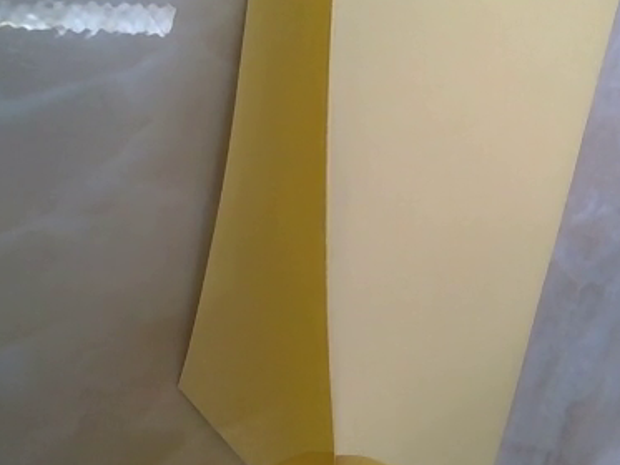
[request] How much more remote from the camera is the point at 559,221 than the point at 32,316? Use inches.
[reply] 3.4
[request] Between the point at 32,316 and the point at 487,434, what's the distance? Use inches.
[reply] 5.3
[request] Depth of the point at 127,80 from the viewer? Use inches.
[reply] 3.0
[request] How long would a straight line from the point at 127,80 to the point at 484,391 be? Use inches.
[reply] 4.9
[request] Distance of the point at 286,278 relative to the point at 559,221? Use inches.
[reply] 3.7
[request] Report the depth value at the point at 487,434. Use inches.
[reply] 6.9
